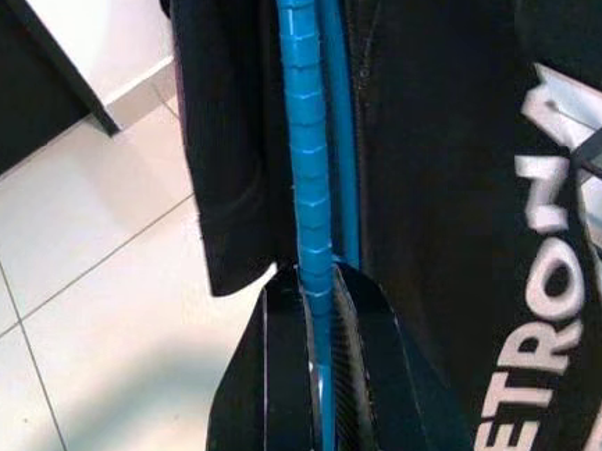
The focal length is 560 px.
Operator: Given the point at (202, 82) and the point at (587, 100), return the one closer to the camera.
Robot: Comparing the point at (202, 82) with the point at (587, 100), the nearer to the camera is the point at (202, 82).
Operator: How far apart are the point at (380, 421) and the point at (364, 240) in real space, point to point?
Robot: The Euclidean distance from the point at (380, 421) to the point at (364, 240) measures 6.6 cm.
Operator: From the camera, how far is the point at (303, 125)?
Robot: Relative to the camera, the point at (303, 125) sits at a depth of 9.3 cm.
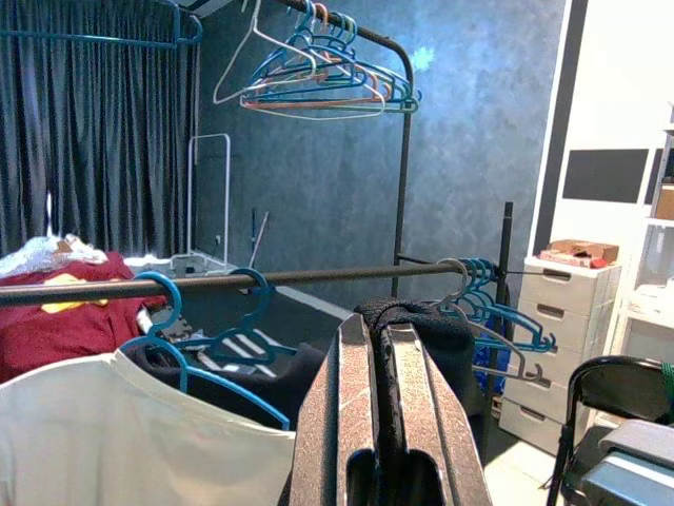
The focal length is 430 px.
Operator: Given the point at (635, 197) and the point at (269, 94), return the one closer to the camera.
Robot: Comparing the point at (635, 197) with the point at (269, 94), the nearer to the camera is the point at (269, 94).
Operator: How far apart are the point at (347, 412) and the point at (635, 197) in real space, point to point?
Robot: The Euclidean distance from the point at (347, 412) to the point at (635, 197) measures 170.7 cm.
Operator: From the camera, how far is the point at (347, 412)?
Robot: Relative to the camera, the point at (347, 412) sits at a depth of 7.2 cm.
